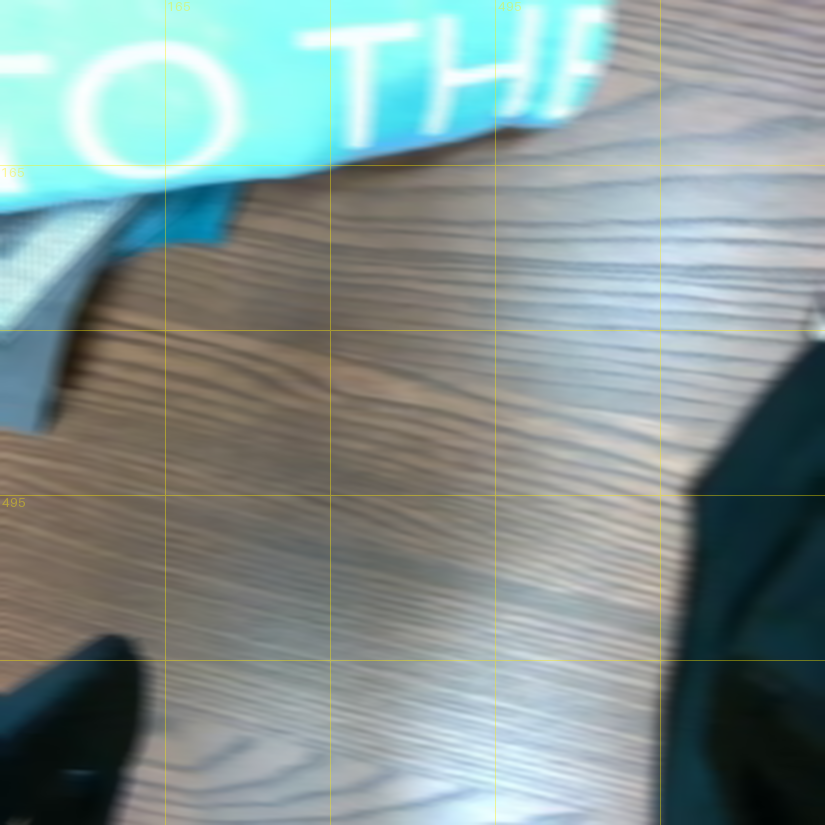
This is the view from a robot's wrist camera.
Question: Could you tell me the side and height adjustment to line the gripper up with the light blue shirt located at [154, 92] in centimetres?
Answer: About 6.4 centimetres to the left and 6.4 centimetres up.

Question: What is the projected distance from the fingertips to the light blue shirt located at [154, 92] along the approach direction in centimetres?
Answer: The light blue shirt located at [154, 92] is 11.7 centimetres ahead.

